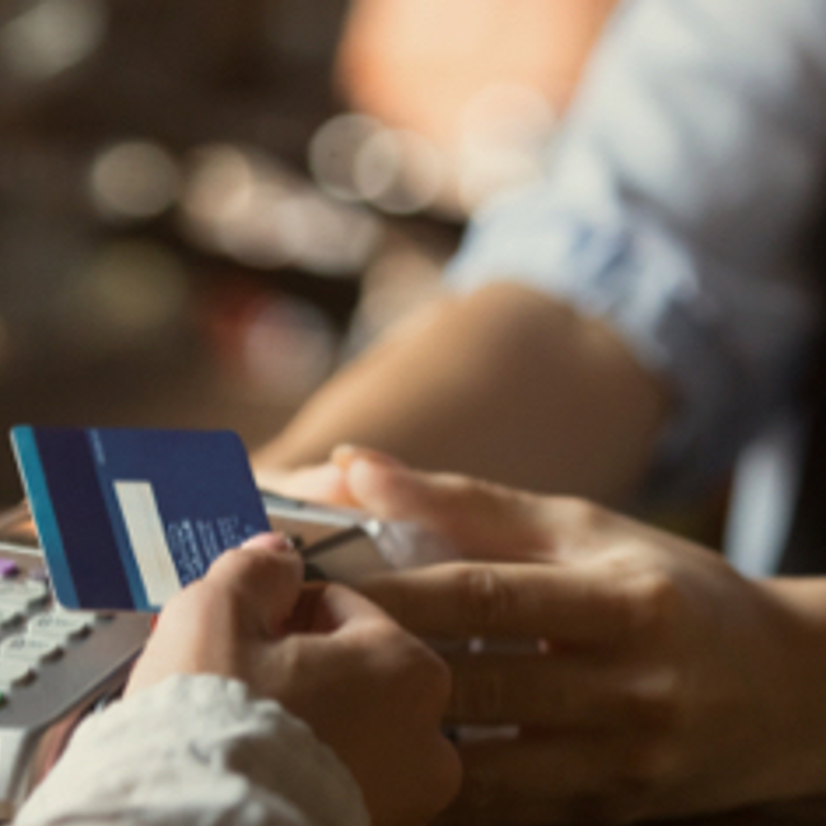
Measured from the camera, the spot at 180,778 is 64 cm away.
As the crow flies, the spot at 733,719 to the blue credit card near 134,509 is 22 cm.
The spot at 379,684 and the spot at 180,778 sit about 8 cm from each other.
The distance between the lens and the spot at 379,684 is 70 cm.
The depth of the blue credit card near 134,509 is 75 cm.
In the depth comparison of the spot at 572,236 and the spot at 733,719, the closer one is the spot at 733,719.
